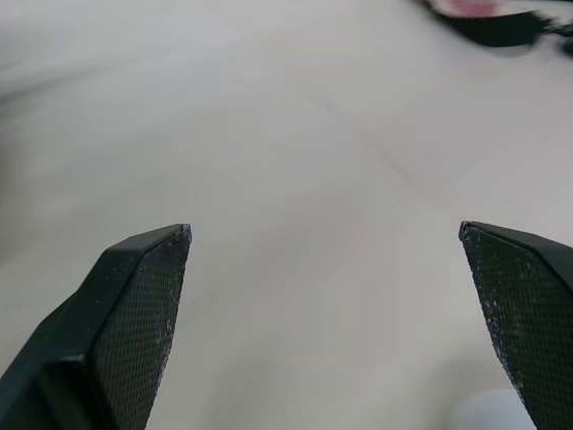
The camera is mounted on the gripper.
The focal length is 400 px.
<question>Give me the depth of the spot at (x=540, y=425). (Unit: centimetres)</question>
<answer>7 cm</answer>
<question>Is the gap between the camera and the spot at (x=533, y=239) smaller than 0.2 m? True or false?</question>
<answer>true</answer>
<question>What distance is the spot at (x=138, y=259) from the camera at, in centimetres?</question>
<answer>7 cm</answer>
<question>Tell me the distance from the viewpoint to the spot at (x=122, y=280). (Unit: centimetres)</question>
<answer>6 cm</answer>
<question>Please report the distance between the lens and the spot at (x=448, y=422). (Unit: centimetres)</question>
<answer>12 cm</answer>
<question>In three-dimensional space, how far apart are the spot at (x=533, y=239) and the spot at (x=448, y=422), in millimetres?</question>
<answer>68 mm</answer>
